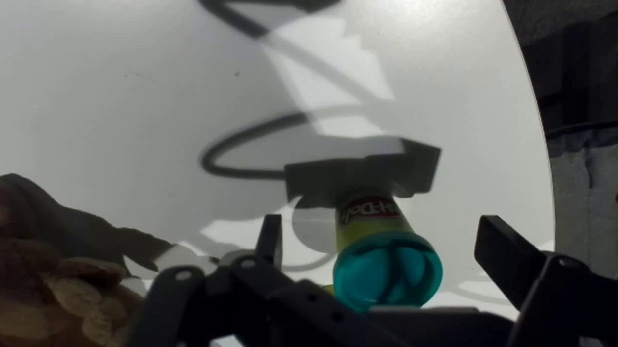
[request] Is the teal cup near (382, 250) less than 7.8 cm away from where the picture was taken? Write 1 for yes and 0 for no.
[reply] 0
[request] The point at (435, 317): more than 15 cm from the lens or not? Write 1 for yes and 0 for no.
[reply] 0
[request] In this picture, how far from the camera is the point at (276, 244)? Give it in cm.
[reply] 13.0 cm.
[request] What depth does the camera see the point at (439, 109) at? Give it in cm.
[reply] 18.7 cm.
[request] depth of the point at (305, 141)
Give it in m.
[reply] 0.193 m.
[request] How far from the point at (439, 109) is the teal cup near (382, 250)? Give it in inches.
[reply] 3.1 in.
